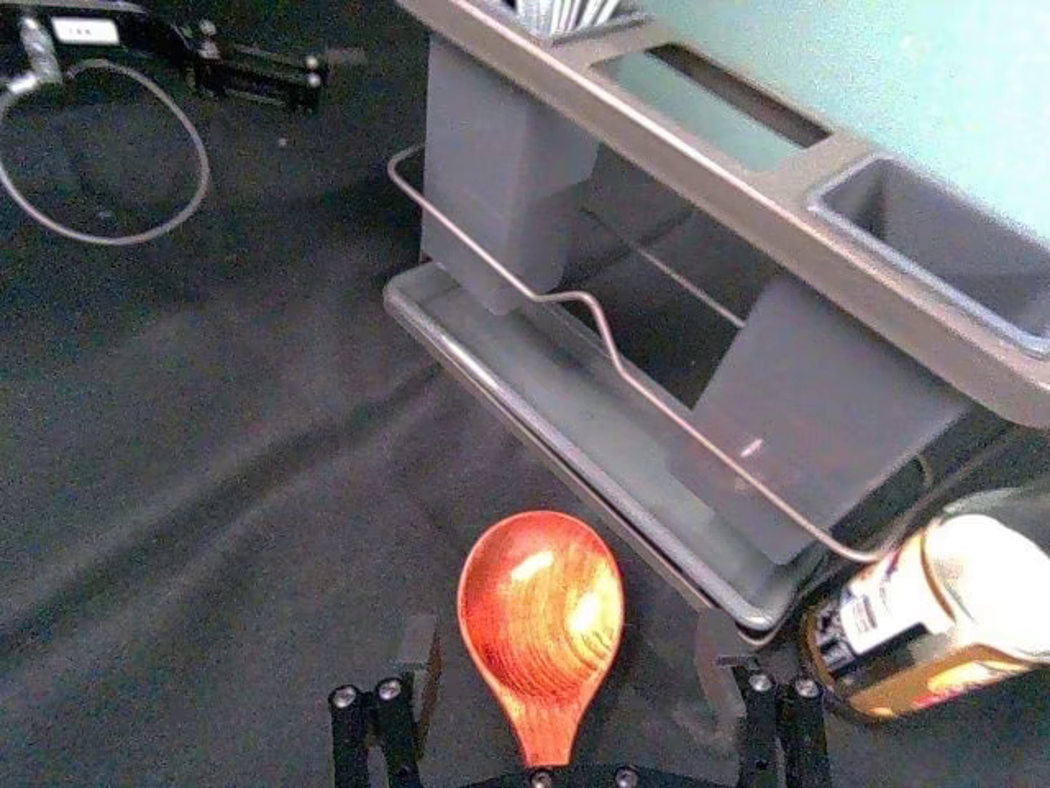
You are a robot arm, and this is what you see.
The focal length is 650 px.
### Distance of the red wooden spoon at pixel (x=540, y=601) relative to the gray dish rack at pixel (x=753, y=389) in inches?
4.3

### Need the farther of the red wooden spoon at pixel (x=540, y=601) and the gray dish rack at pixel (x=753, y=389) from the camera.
red wooden spoon

